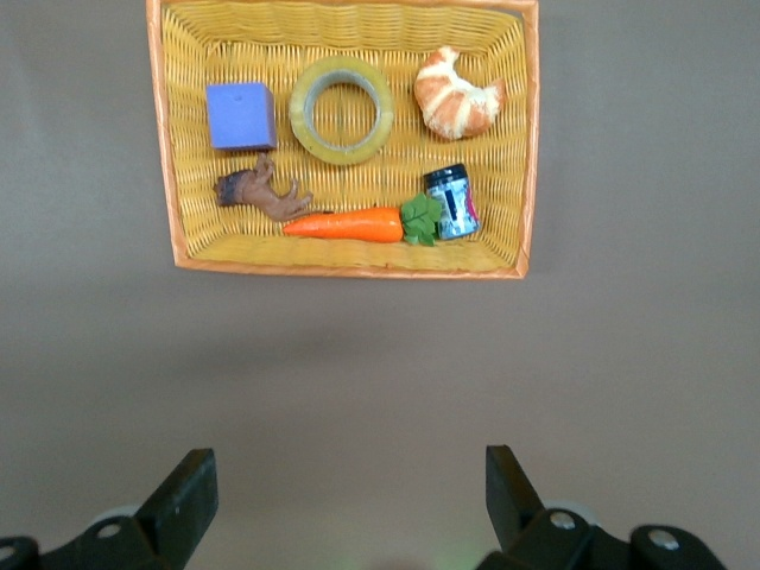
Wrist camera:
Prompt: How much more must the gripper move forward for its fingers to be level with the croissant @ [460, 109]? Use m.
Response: Close to 0.347 metres.

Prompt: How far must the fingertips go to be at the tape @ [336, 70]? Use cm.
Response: Something like 42.7 centimetres.

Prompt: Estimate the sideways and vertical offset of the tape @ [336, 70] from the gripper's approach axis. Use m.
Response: Aligning the claw with the tape @ [336, 70] in the gripper frame takes 0.034 metres to the left and 0.248 metres up.

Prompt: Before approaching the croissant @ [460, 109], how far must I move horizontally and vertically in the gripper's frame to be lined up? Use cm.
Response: To line the gripper up with the croissant @ [460, 109] in its own frame, it should move 9.6 centimetres to the right and 20.9 centimetres up.

